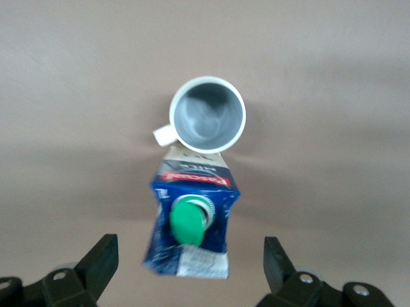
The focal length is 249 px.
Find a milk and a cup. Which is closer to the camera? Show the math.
Milk: at (192, 224), depth ≈ 18.2 cm
Cup: at (207, 115), depth ≈ 36.2 cm
Comparison: 18.2 < 36.2
Closer: milk
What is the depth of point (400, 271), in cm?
42.4
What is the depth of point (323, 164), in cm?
38.4
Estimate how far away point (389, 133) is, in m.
0.380
